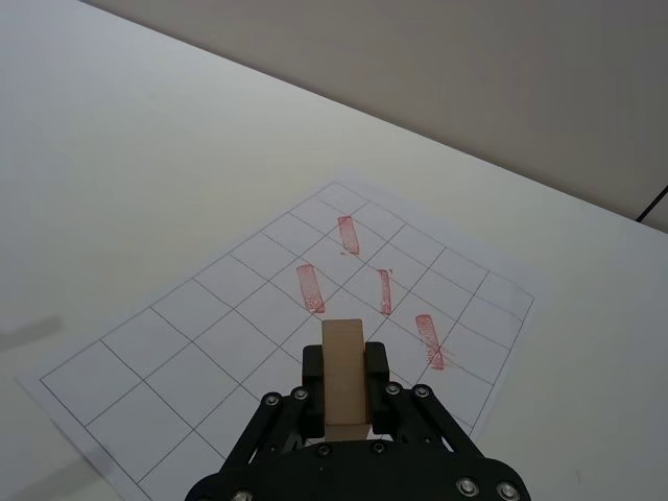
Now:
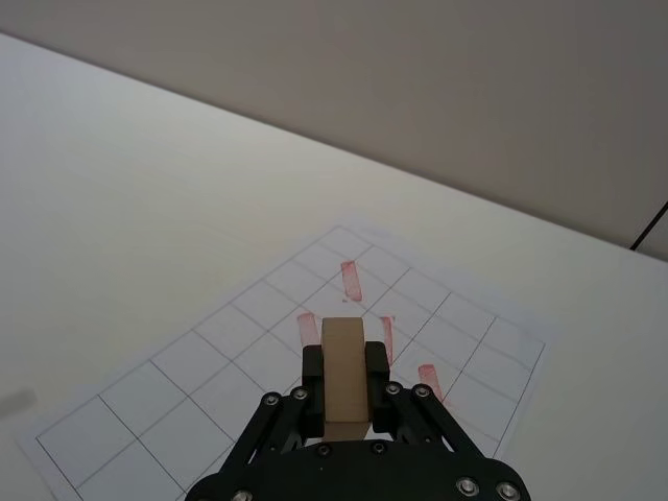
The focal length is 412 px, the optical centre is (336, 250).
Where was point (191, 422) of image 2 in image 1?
[196, 365]
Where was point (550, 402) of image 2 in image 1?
[539, 350]
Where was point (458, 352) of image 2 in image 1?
[453, 303]
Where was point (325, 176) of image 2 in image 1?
[320, 134]
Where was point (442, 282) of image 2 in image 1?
[437, 238]
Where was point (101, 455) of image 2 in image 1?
[108, 396]
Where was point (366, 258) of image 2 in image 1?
[364, 213]
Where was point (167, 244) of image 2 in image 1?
[163, 196]
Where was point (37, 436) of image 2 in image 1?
[41, 378]
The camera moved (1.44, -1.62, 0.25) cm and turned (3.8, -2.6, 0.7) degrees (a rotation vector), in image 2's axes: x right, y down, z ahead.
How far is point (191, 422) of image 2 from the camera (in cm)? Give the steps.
Same point in image 1: (196, 365)
Lens distortion: small
Corrected for the turn = (196, 365) rotated by (-3.8, 2.6, -0.7) degrees = (215, 395)
Shift in y = 395 - 422 = -27 px
Pixels from centre = 395 - 250 = 145 px
Depth = (focal length * move down - pixels from centre * move ahead) / shift = (412 * (-1.62) - 145 * 0.25) / (-27) = (-667.44 - 36.25) / (-27) = -703.69 / (-27) = 26.1 cm
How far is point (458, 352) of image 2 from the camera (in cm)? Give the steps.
Same point in image 1: (453, 303)
Lens distortion: small
Corrected for the turn = (453, 303) rotated by (-3.8, 2.6, -0.7) degrees = (476, 330)
Shift in y = 330 - 352 = -22 px
Pixels from centre = 330 - 250 = 80 px
Depth = (focal length * move down - pixels from centre * move ahead) / shift = (412 * (-1.62) - 80 * 0.25) / (-22) = (-667.44 - 20) / (-22) = -687.44 / (-22) = 31.2 cm
